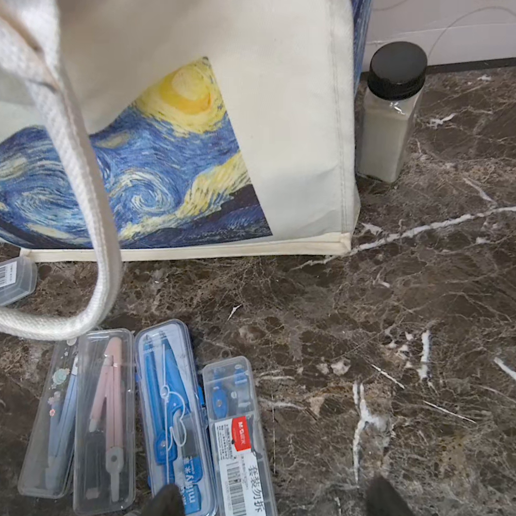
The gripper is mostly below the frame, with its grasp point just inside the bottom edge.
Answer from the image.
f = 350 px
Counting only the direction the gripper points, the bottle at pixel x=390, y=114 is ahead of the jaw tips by 24.6 cm.
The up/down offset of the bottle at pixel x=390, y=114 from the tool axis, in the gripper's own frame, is 9.0 cm up.
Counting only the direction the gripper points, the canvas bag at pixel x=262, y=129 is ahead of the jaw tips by 13.8 cm.
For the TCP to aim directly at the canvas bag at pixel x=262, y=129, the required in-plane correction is 0.8 cm left and 8.3 cm up.
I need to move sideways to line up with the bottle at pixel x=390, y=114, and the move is 9.1 cm right.
